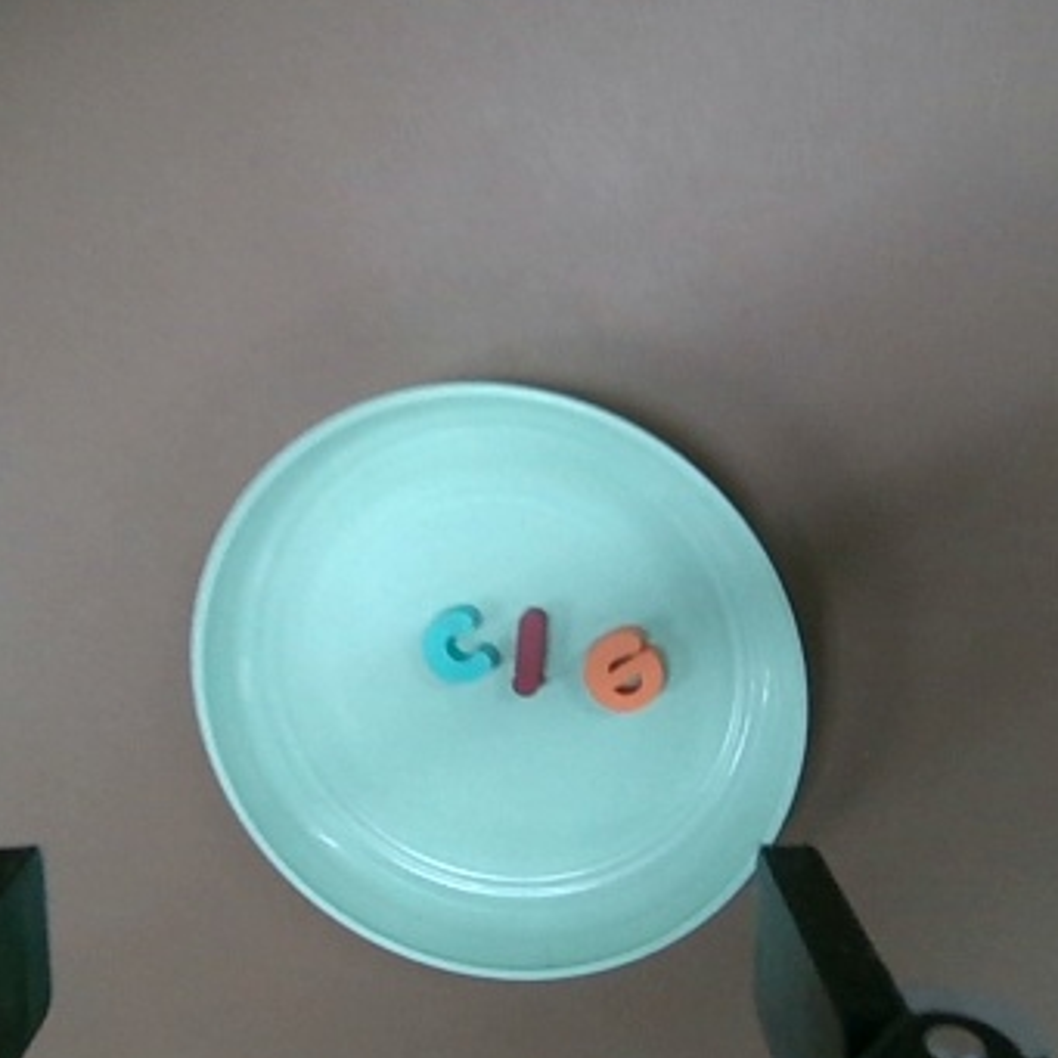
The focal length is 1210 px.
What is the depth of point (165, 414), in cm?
40.8
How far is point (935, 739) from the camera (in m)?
0.375
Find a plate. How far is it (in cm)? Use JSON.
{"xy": [494, 829], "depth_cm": 40.1}
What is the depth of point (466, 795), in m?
0.401
